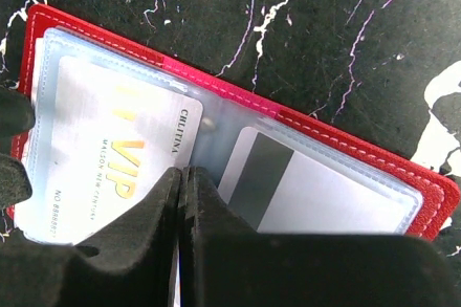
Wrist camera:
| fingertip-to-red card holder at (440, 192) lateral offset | 0.079 m to the right |
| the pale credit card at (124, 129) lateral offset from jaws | 0.022 m to the left |
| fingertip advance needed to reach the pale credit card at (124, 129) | 0.017 m |
